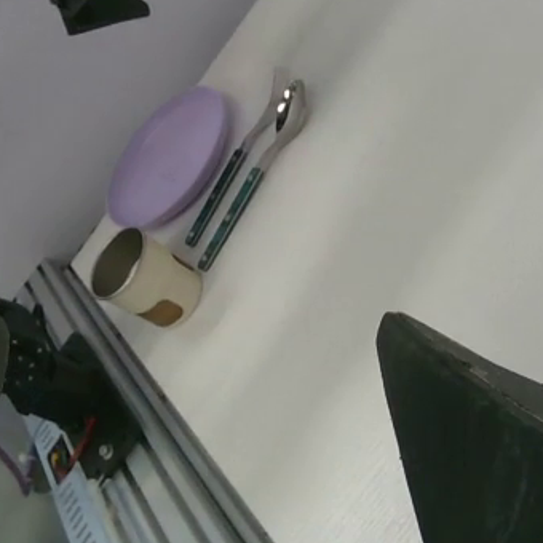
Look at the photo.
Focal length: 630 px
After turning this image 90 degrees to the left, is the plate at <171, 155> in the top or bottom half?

bottom

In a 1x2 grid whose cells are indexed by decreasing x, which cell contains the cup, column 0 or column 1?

column 1

